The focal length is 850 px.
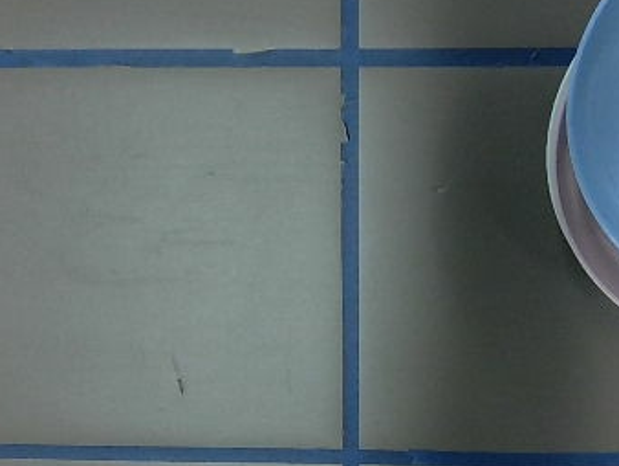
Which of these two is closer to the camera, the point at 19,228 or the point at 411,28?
the point at 411,28

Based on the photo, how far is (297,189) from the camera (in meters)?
0.487

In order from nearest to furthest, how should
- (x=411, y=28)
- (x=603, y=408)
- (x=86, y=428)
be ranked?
1. (x=411, y=28)
2. (x=603, y=408)
3. (x=86, y=428)

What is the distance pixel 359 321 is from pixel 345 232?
55 millimetres

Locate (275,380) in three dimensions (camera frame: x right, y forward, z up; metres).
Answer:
(-0.020, 0.516, -0.089)

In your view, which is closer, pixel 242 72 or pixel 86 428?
pixel 242 72

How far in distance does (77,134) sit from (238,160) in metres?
0.094

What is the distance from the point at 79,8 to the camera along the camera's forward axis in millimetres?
477

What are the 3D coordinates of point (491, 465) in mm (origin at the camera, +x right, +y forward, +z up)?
(111, 514, -141)

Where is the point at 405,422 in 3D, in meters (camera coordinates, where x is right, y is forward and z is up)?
(0.058, 0.513, -0.115)

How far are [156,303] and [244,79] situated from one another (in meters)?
0.143

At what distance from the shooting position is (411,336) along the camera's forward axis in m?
0.500

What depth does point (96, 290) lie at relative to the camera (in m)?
0.516

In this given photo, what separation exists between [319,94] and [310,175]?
0.046 metres

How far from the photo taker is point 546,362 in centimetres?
49.5

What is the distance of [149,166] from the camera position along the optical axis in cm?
49.4

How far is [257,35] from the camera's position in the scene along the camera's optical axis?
1.541 ft

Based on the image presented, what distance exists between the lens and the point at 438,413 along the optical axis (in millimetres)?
510

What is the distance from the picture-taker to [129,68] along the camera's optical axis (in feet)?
1.582

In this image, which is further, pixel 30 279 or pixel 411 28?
pixel 30 279

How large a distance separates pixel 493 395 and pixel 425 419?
0.043m

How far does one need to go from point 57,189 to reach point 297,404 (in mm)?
190

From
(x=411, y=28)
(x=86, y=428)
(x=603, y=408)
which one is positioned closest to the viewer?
(x=411, y=28)
